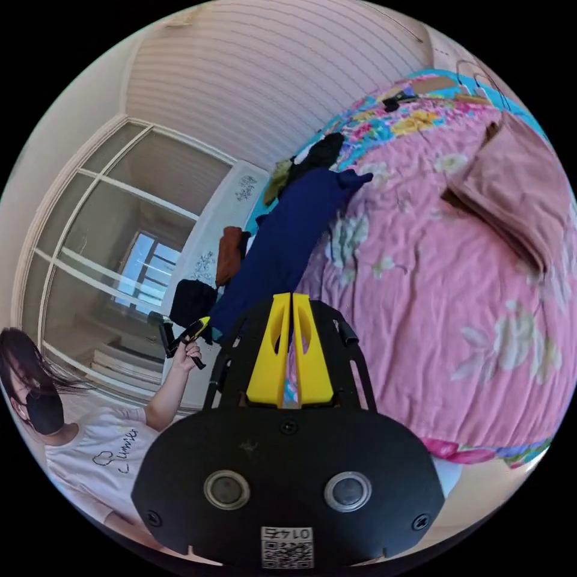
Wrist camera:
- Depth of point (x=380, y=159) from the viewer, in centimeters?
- From where the picture was taken, point (x=380, y=159) is about 39.8 centimetres away.
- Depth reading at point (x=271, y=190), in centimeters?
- The depth at point (x=271, y=190) is 121.9 centimetres.
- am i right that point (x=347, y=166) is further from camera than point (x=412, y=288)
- yes
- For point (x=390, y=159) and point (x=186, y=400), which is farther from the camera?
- Between point (x=390, y=159) and point (x=186, y=400), the one lying at greater depth is point (x=186, y=400).
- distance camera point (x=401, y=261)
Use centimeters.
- The range from the camera to point (x=401, y=261) is 28.5 centimetres.
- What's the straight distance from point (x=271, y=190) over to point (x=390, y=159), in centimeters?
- Between point (x=271, y=190) and point (x=390, y=159), the distance is 106.5 centimetres.
